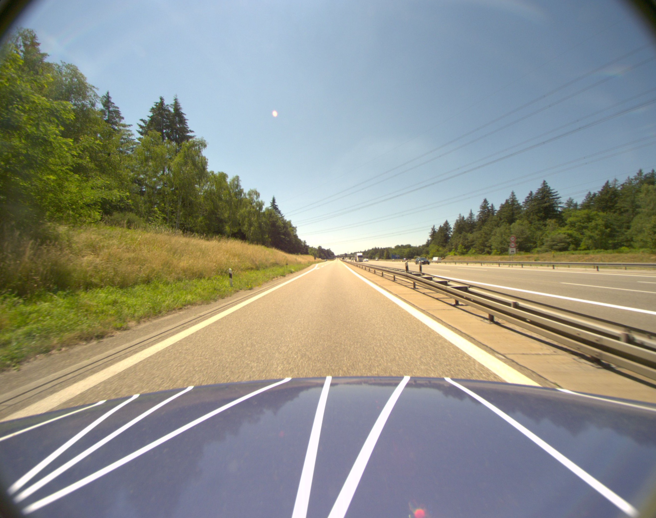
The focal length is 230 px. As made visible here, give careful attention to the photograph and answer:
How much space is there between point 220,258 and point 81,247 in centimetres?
677

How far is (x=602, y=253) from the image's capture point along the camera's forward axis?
51.8 m

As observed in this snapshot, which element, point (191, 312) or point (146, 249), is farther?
point (146, 249)

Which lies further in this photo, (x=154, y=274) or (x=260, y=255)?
(x=260, y=255)

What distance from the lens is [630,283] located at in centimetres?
1211

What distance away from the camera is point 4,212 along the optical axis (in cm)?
752

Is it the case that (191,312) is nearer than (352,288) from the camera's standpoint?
Yes

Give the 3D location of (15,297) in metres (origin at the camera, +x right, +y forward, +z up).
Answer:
(-6.72, 4.94, -0.77)

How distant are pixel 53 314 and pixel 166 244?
7.94 m

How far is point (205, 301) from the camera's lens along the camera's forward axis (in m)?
8.59

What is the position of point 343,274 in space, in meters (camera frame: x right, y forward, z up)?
(1.40, 23.06, -1.32)

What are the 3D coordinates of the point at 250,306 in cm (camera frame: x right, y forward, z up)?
(-288, 839, -163)

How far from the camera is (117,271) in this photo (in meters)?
7.30

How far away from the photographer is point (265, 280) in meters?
16.2

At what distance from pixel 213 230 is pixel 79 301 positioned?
98.5 ft

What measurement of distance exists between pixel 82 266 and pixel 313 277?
15.2 m

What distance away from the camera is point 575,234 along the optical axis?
2999 inches

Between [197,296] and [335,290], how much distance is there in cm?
625

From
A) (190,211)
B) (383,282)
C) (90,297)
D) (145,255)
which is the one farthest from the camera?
(190,211)

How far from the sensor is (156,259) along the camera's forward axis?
9718mm

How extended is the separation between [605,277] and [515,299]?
1325 cm

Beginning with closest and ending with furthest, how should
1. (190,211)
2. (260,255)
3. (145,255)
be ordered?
(145,255), (260,255), (190,211)

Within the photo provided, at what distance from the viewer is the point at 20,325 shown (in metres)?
4.36
